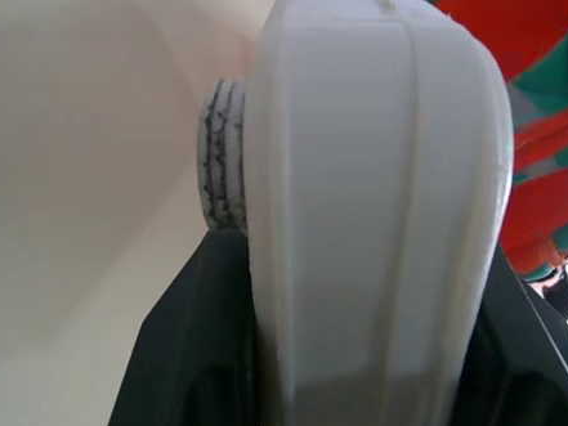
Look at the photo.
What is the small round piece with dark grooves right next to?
the smooth white object
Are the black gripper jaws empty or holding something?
They are holding something.
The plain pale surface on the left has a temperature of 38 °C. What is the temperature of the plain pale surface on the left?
Its temperature is 38 °C.
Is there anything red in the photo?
Yes, there is something red at the right side.
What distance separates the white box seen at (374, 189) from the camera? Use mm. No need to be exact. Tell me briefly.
It's roughly 53 millimeters from the lens.
